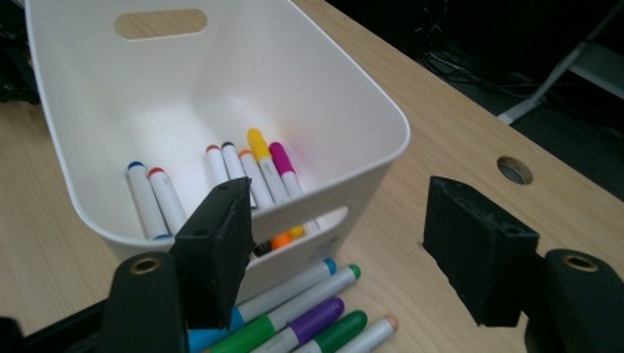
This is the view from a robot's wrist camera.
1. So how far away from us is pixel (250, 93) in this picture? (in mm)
380 mm
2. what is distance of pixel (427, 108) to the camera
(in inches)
18.4 in
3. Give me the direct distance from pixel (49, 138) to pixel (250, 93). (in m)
0.209 m
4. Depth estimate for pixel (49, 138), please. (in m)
0.317 m
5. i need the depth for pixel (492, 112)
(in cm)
168.6 cm
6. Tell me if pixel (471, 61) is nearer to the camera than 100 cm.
no
